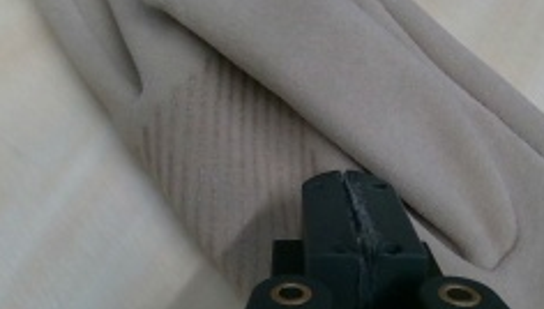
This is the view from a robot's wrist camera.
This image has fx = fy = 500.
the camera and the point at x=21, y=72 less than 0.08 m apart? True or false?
False.

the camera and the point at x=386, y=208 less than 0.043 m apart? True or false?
False.

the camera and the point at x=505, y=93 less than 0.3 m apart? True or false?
True.

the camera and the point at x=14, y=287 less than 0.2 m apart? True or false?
True.

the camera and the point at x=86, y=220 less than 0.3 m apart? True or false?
True.

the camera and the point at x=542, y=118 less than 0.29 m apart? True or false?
True.

